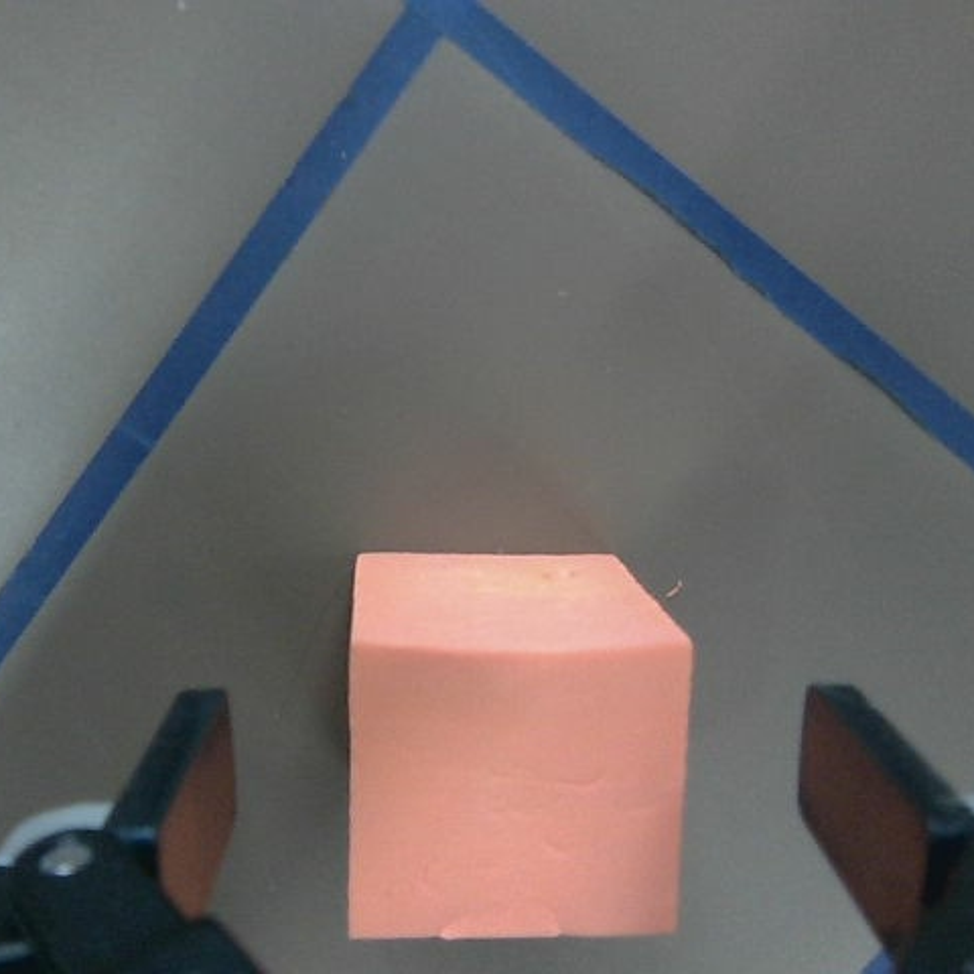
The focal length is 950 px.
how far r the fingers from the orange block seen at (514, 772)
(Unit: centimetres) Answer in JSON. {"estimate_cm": 2.2}
